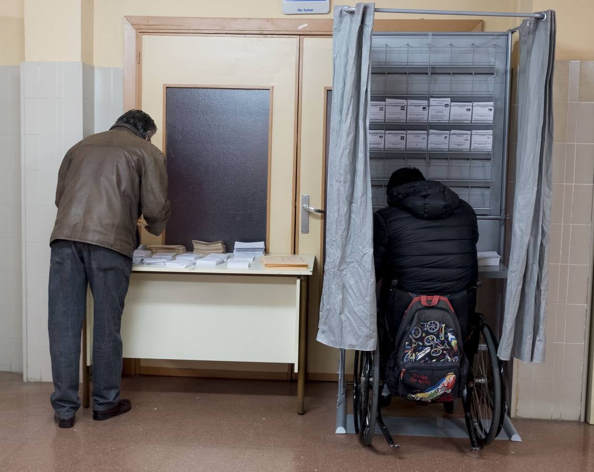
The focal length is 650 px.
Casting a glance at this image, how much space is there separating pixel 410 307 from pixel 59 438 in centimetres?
174

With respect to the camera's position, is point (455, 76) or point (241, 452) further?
point (455, 76)

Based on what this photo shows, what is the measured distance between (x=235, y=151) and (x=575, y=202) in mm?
1945

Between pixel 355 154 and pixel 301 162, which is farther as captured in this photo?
pixel 301 162

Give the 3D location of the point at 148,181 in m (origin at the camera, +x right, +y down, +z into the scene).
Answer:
(-0.74, -0.27, 3.24)

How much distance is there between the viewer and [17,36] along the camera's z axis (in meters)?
3.95

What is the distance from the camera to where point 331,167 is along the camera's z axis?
280 centimetres

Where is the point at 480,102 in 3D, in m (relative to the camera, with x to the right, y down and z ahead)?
(0.99, -0.72, 3.51)

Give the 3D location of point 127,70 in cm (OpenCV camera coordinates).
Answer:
(-102, -100, 393)

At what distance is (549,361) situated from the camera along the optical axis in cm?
341

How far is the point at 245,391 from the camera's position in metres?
3.83

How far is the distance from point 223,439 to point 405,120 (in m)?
1.92

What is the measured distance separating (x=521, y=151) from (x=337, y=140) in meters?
0.81

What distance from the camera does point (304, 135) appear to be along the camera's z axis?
12.9 feet

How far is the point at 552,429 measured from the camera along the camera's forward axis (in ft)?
10.9

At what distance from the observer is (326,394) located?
12.6ft

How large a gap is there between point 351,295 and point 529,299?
0.78 meters

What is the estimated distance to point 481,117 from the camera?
351cm

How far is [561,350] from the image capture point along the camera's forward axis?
3.40 meters

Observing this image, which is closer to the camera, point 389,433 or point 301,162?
point 389,433

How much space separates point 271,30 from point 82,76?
114 cm
